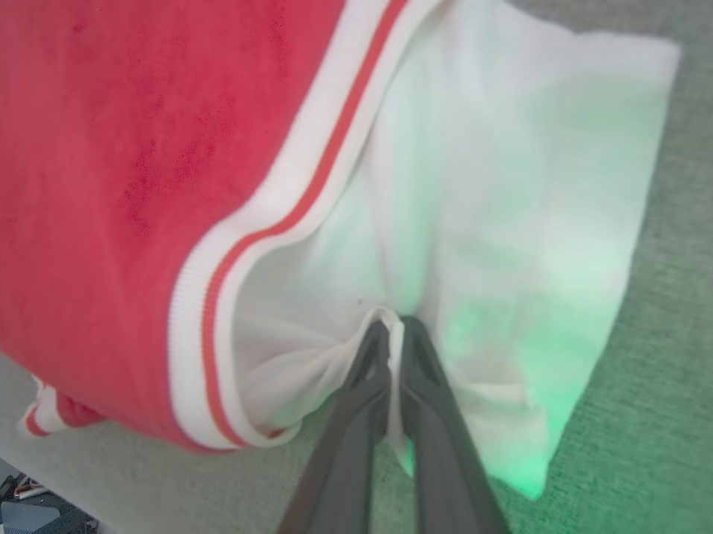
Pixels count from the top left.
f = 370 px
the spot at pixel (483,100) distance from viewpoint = 8.4 cm
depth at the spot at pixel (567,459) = 9.2 cm
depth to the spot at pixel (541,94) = 8.0 cm
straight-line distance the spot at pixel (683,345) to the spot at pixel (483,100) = 7.7 cm
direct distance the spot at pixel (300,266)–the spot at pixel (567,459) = 8.7 cm
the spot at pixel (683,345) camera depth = 8.1 cm
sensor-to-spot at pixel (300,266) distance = 9.4 cm
